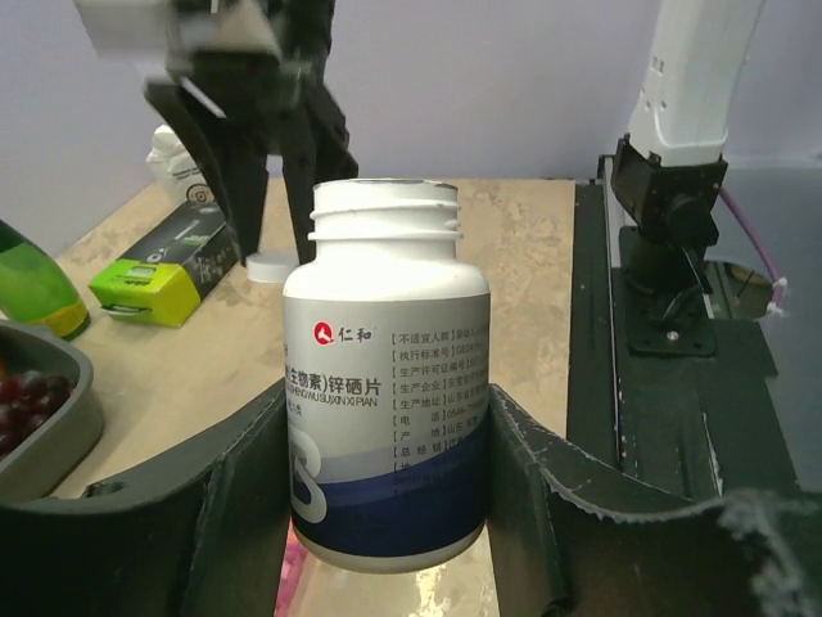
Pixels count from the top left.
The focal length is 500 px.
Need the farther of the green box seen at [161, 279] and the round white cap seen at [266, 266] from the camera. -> Probably the green box.
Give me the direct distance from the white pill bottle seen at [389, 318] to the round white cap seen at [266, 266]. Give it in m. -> Around 0.230 m, point to point.
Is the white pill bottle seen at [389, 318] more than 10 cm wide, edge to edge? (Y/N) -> N
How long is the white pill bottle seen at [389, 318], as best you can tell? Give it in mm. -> I make the white pill bottle seen at [389, 318] about 84 mm.
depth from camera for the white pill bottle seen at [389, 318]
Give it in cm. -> Close to 10.1 cm.
